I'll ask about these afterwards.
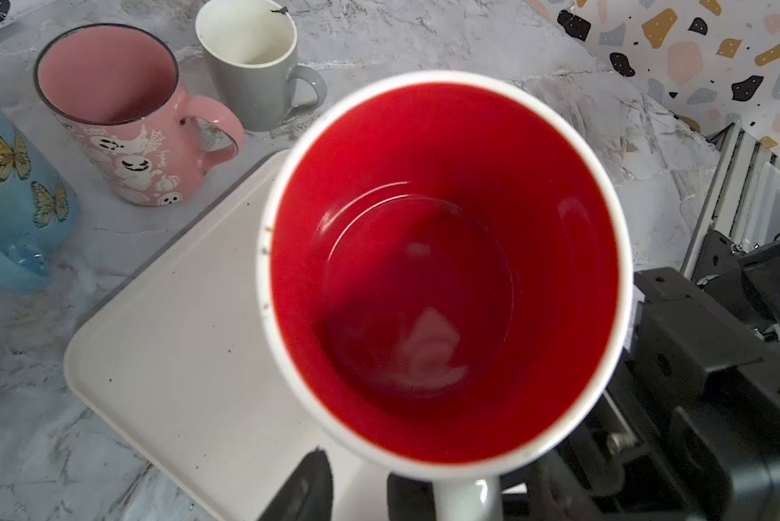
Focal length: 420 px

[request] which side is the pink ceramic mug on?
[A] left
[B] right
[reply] A
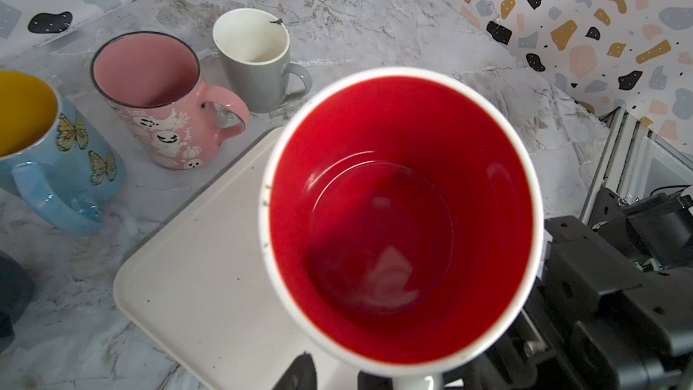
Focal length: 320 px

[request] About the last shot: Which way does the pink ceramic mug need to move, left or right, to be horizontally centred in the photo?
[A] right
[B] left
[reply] A
